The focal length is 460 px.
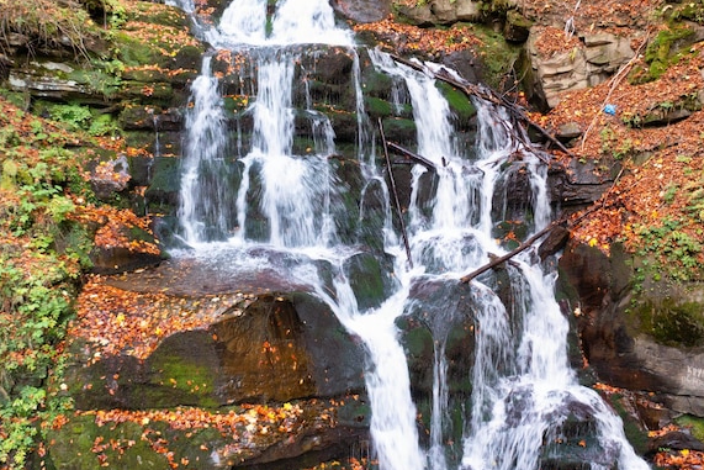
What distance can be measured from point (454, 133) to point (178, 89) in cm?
547

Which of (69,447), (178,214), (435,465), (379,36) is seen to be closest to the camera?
(69,447)

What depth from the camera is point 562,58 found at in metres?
9.72

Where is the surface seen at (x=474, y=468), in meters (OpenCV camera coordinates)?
(1.55, 2.94, 5.85)

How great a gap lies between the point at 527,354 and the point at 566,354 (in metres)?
0.61

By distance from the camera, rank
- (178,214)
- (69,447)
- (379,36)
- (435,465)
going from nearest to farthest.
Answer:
(69,447) < (435,465) < (178,214) < (379,36)

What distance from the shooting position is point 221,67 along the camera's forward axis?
9142 mm

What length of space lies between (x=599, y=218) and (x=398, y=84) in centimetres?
471

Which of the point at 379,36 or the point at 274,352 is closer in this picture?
the point at 274,352

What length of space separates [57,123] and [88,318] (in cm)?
392

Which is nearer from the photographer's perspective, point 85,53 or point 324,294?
point 324,294

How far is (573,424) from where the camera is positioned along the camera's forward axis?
19.2ft

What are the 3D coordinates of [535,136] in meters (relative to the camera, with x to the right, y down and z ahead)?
(3.77, -2.02, 9.35)

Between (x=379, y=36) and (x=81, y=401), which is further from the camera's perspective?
(x=379, y=36)

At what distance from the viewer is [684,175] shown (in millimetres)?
6836

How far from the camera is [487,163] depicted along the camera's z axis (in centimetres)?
906

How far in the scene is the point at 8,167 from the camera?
6.32 m

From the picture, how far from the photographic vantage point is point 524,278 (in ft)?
23.7

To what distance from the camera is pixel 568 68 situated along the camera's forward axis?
9661mm

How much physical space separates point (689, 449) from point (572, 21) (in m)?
8.41

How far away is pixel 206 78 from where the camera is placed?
29.3 ft

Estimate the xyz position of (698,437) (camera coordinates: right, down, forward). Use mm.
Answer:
(4376, 2551, 5756)

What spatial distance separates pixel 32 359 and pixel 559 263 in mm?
7304
